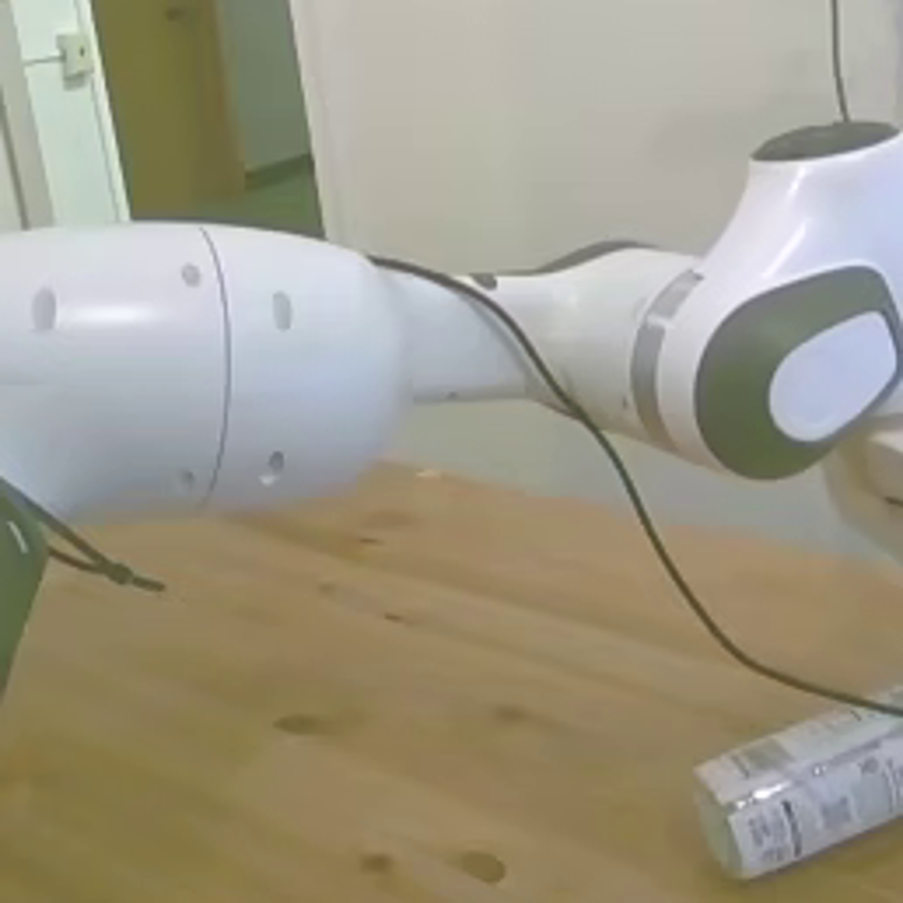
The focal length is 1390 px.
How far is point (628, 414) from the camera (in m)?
0.638
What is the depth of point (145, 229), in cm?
49.3
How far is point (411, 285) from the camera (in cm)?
62.7
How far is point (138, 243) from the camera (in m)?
0.483
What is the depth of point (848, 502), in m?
0.773
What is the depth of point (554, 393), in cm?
68.1
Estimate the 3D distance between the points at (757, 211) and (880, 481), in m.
0.149
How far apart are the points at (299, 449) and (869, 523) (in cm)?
40.4
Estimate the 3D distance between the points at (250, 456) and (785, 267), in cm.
25.6
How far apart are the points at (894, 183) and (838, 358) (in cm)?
8.6
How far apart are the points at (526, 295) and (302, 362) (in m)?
0.213
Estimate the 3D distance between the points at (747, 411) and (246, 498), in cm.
21.7
